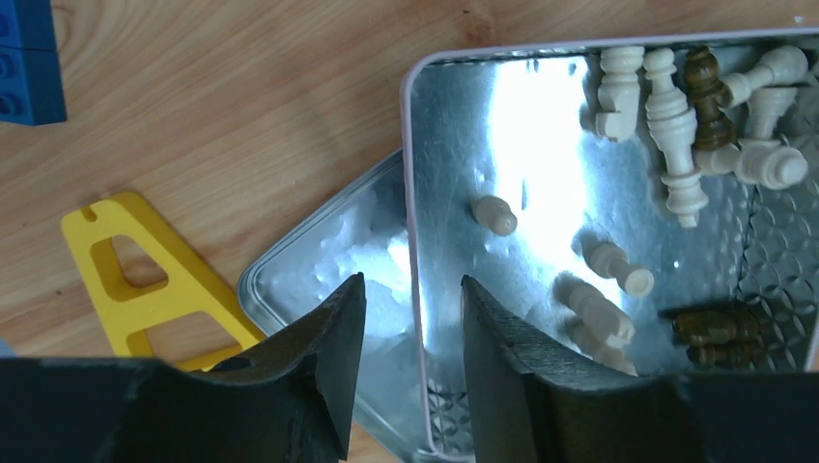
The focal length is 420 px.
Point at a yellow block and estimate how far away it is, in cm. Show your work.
Location: (134, 309)
Edges: (97, 312), (200, 259)
Span in the image = sqrt((200 - 97)**2 + (312 - 259)**2) = 116 px
Physical span ~ 6.2 cm
Distance = focal length * physical span / span in the image = 420 * 6.2 / 116 = 22.4 cm
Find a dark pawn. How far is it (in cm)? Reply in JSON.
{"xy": [700, 74], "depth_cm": 17.0}
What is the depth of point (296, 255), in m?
0.23
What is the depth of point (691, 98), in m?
0.18
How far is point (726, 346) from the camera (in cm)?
21.6
